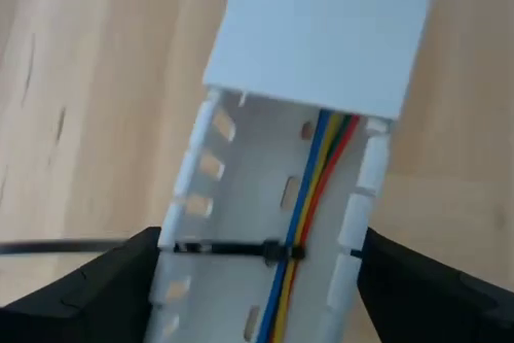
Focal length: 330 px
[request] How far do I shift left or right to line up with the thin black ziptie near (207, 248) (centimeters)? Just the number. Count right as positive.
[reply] -1.8
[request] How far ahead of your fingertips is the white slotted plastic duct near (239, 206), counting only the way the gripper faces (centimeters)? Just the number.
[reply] 1.0
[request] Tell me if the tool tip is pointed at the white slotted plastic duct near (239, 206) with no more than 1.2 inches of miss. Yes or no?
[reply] Yes.
